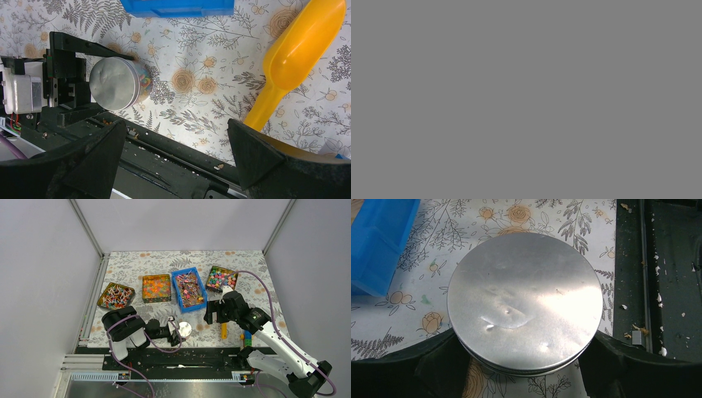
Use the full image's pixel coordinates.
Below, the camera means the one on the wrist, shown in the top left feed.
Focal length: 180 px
How far away does the black rail at <199, 161> sit from the point where this was shot (mm)? Reply in plain English.
=> The black rail at <199, 161> sits about 345 millimeters away.
If you stretched a string from the spot at pixel <90, 136> straight to the yellow scoop at <298, 53>, how long would it be (mm)? Reply in plain English.
=> It comes to 264 millimeters.
Need depth of the yellow scoop at <298, 53> from the camera. Use mm. Reply in plain English.
=> About 237 millimeters.
which is nearer, the spot at pixel <51, 15> or the spot at pixel <246, 9>
Reply in plain English.
=> The spot at pixel <246, 9> is nearer.
